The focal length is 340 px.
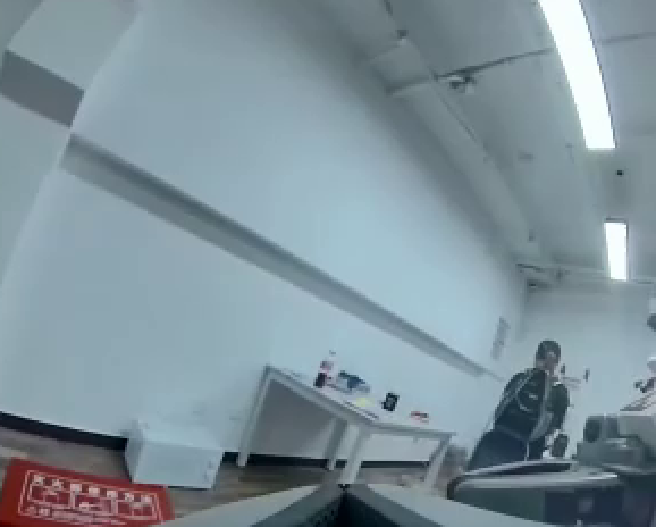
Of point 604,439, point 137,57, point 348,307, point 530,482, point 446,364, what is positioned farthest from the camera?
point 446,364

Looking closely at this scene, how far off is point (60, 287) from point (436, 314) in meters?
2.988

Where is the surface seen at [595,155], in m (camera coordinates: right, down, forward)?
(2.304, -1.008, 2.527)

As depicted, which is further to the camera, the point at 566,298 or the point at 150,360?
the point at 566,298

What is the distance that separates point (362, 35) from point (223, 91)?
1.156 m

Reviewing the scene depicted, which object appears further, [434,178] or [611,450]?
[434,178]

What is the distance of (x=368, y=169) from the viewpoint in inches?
99.97

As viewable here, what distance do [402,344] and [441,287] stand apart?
0.681 m

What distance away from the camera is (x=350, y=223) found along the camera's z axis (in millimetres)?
2455

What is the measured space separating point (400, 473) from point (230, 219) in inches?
116.60

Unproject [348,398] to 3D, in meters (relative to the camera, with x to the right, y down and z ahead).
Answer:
(0.121, 0.797, 1.922)

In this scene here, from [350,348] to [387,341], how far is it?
0.430m

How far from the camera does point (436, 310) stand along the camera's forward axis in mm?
3211

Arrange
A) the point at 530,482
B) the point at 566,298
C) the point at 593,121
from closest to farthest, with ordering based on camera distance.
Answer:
the point at 530,482, the point at 593,121, the point at 566,298

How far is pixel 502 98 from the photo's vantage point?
2.460 metres

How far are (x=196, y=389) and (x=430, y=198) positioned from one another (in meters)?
2.444

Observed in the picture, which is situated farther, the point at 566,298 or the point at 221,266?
the point at 566,298

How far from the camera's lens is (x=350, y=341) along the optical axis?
8.758 feet

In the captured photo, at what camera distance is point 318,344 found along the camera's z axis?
247.3 centimetres

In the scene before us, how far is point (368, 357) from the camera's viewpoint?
2.803 m

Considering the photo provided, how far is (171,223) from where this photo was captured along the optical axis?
71.12 inches

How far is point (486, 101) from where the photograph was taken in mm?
2553

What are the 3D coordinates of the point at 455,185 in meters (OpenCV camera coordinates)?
(1.237, -0.788, 3.268)
